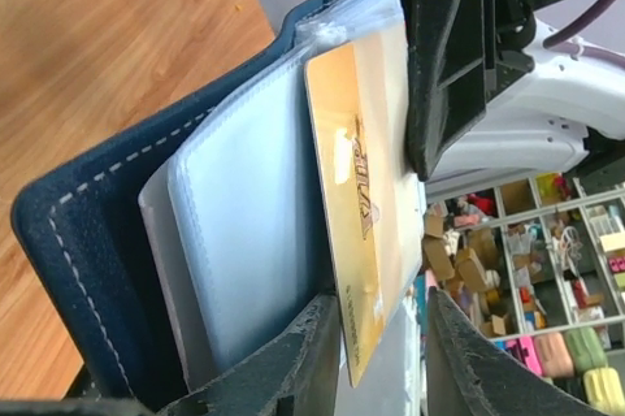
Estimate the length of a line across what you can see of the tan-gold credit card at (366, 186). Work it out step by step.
Real size ≈ 8.2 cm
Opposite edges: (353, 42), (381, 335)
Size in the image = √((381 − 353)² + (335 − 42)²) = 294 px
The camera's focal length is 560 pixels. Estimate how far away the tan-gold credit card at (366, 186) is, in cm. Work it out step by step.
Depth = focal length × real size / size in the image = 560 × 8.2 / 294 = 15.6 cm
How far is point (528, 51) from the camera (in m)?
0.40
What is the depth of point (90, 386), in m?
0.31
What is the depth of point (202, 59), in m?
0.52
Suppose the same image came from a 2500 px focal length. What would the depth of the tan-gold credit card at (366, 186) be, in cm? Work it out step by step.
Depth = focal length × real size / size in the image = 2500 × 8.2 / 294 = 69.7 cm
